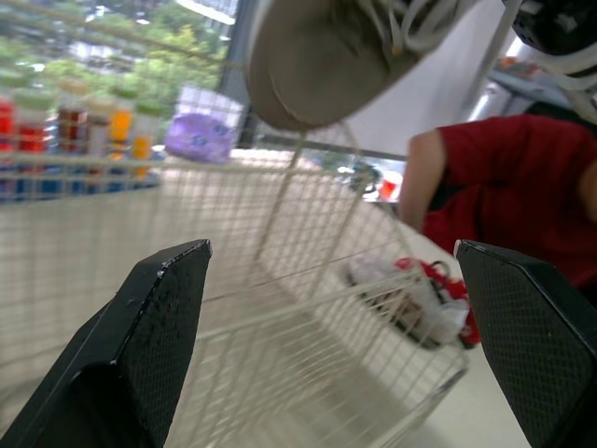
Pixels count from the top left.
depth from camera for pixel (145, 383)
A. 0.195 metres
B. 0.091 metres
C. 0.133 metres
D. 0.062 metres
D
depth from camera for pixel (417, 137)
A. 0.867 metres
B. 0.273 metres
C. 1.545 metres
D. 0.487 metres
A
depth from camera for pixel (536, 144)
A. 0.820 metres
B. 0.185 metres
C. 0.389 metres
A
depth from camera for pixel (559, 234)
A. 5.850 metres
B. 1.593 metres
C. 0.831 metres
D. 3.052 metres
C
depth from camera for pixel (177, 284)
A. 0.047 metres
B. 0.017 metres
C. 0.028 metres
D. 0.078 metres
D
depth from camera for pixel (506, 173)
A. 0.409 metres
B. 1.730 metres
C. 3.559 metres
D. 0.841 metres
D
